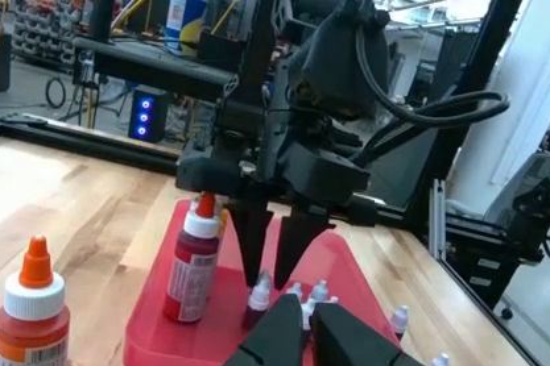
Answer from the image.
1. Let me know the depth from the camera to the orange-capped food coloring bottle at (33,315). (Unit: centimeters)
Maybe 21.1 cm.
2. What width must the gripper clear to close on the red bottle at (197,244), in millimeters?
Just about 34 mm.
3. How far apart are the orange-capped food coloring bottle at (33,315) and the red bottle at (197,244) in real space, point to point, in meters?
I get 0.153 m.
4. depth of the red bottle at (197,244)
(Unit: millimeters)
The red bottle at (197,244) sits about 349 mm away.
